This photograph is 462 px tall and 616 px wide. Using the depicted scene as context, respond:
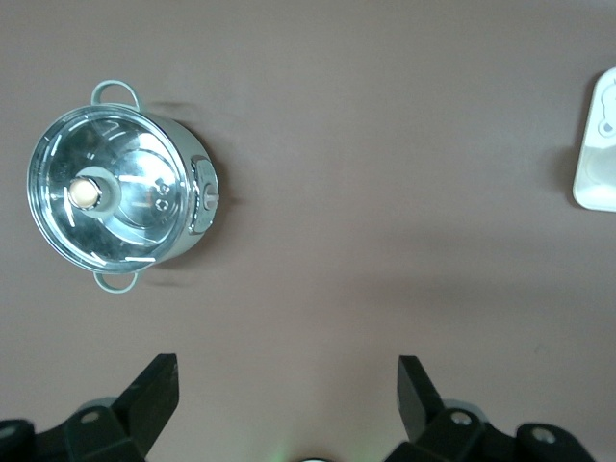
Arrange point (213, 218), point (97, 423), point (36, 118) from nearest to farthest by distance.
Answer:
1. point (97, 423)
2. point (213, 218)
3. point (36, 118)

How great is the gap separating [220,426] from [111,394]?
22.7 centimetres

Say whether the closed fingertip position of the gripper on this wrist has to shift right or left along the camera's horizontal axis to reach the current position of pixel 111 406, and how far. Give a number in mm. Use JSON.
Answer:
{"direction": "left", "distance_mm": 52}

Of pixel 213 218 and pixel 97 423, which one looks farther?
pixel 213 218

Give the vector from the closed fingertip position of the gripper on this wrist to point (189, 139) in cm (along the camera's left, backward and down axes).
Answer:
(18.1, -41.9, -21.3)

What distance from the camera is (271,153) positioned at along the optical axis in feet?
2.103

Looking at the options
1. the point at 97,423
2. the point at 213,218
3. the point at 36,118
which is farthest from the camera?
the point at 36,118

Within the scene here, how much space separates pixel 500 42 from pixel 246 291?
1.947 ft

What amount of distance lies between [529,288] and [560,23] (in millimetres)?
429

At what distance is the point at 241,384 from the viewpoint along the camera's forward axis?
70.9cm

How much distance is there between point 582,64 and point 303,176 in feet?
1.568

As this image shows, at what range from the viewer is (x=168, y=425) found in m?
0.734

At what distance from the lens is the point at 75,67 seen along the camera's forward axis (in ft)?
2.106

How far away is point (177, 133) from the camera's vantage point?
56.1 cm

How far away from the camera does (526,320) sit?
2.140 feet

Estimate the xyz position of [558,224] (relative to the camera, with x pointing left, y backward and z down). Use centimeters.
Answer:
(-41.8, -62.4, -1.8)

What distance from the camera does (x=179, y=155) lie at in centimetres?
52.1

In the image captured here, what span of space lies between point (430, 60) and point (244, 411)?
0.712m

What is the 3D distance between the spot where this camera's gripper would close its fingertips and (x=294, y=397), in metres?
0.594

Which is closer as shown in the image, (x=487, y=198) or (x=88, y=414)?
(x=88, y=414)

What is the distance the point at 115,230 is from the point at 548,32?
76.1 centimetres

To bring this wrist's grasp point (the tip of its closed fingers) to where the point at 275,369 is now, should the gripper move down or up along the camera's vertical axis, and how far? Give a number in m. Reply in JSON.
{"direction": "down", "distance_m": 0.189}

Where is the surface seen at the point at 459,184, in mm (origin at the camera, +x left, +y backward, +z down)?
(-250, -626, -86)

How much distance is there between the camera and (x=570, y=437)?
10.0 centimetres

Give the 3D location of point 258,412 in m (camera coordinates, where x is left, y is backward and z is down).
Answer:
(0.102, -0.716, 0.342)

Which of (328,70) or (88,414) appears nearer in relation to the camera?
(88,414)

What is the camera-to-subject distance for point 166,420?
0.140 meters
